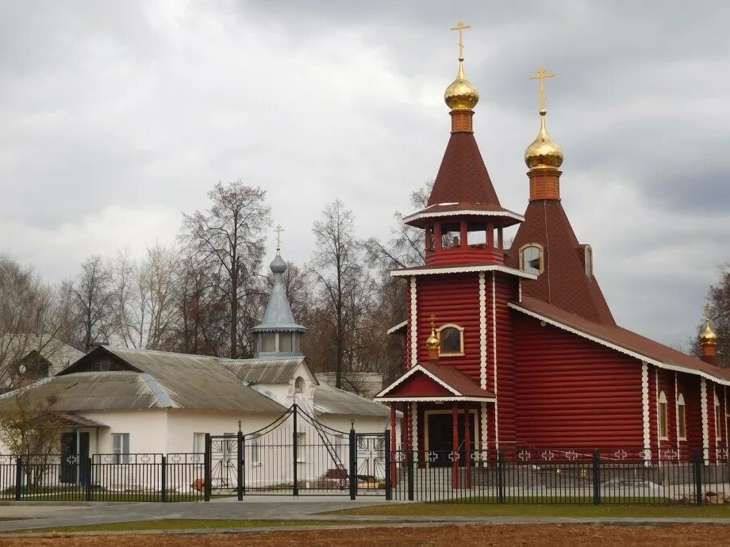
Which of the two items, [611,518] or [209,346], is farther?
[209,346]

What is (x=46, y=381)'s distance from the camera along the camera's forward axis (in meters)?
40.3

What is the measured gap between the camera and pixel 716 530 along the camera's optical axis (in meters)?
17.9

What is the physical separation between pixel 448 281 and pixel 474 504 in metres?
10.8

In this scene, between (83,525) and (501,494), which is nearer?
(83,525)

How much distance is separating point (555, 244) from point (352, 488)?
56.3 ft

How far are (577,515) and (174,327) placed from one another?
137 feet

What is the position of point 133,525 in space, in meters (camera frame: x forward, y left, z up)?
(20.58, 4.03, -4.39)

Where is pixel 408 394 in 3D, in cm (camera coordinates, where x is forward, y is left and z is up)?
(3242, -119, -332)

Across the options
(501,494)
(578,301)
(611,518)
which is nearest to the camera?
(611,518)

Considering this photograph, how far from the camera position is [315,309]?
66.7 metres

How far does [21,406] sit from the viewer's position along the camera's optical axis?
3465cm

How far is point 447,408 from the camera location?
33964 millimetres

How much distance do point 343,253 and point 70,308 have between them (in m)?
21.7

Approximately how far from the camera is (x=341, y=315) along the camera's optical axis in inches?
2297

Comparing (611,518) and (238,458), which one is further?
(238,458)

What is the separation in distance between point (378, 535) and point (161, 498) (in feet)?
40.2

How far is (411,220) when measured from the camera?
1391 inches

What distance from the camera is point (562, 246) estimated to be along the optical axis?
41136 millimetres

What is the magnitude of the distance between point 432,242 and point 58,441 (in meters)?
12.9

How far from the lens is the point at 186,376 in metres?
41.0

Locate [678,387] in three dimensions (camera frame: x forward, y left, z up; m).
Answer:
(37.04, -9.78, -3.56)

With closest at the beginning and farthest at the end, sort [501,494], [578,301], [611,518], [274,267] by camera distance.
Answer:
[611,518]
[501,494]
[578,301]
[274,267]
